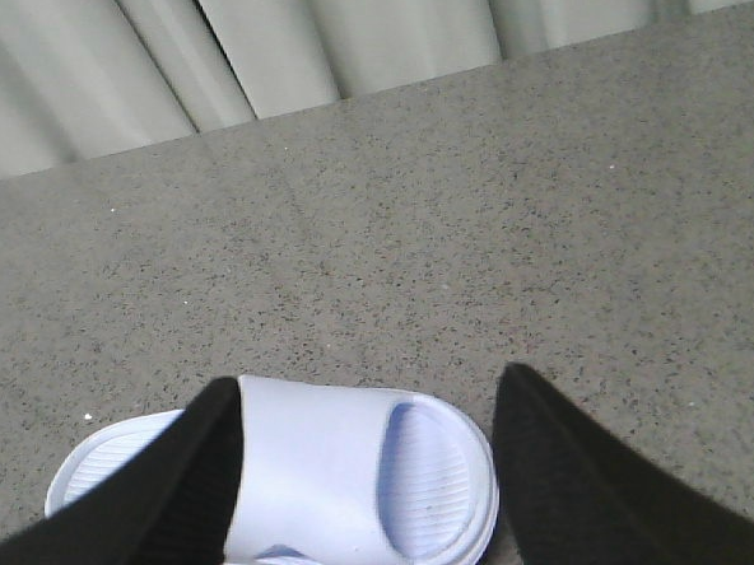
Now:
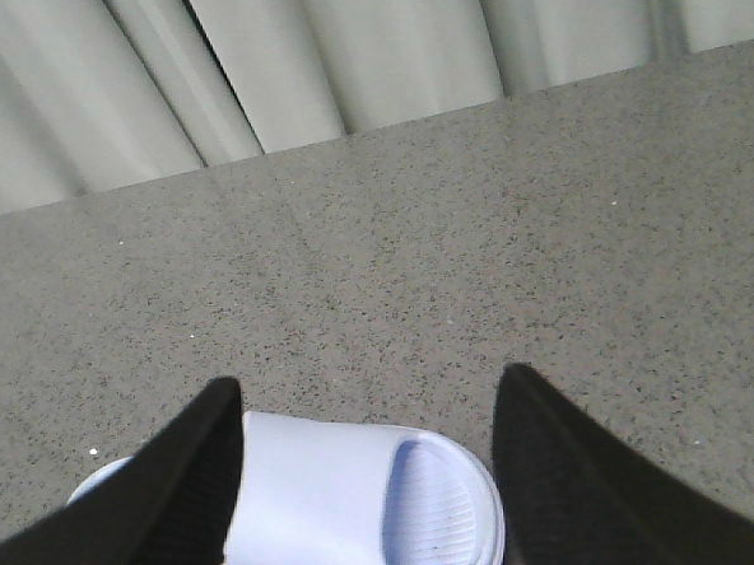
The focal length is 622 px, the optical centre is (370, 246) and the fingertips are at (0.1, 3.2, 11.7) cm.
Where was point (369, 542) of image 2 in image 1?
[364, 503]
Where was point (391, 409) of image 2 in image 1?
[386, 373]
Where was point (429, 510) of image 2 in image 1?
[423, 471]
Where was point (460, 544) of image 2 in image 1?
[454, 503]
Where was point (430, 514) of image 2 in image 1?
[424, 475]
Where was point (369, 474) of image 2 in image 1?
[364, 438]
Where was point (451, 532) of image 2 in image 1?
[445, 492]
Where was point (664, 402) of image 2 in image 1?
[659, 365]
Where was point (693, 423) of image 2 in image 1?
[688, 384]
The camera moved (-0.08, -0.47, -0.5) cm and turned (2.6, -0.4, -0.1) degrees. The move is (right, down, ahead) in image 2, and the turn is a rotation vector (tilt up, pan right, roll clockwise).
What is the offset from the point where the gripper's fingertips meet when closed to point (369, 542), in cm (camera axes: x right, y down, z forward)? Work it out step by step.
In image 1: (364, 503)
Lens distortion: small
With the camera's turn undone = (364, 503) rotated by (-2.6, 0.4, 0.1) degrees = (368, 537)
Parallax in y = 537 - 542 = -5 px, too small to triangulate
Depth by eye ~ 26.3 cm
Right of the camera = (x - centre x) * depth / focal length = (369 - 370) * 26.3 / 622 = 0.0 cm
Down from the camera = (y - centre y) * depth / focal length = (542 - 246) * 26.3 / 622 = 12.5 cm
From the fingertips = (right, down, depth) - fingertips = (0.0, 12.5, 26.3) - (0.1, 3.2, 11.7) = (-0.1, 9.3, 14.6) cm
Between the fingers? no
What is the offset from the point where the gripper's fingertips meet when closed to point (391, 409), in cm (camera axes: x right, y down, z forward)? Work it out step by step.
In image 1: (386, 373)
Lens distortion: small
With the camera's turn undone = (386, 373) rotated by (-2.6, 0.4, 0.1) degrees = (390, 403)
Parallax in y = 403 - 409 = -6 px, too small to triangulate
Depth by eye ~ 36.5 cm
Right of the camera = (x - centre x) * depth / focal length = (391 - 370) * 36.5 / 622 = 1.2 cm
Down from the camera = (y - centre y) * depth / focal length = (409 - 246) * 36.5 / 622 = 9.6 cm
From the fingertips = (right, down, depth) - fingertips = (1.2, 9.6, 36.5) - (0.1, 3.2, 11.7) = (1.1, 6.4, 24.8) cm
Between the fingers? no
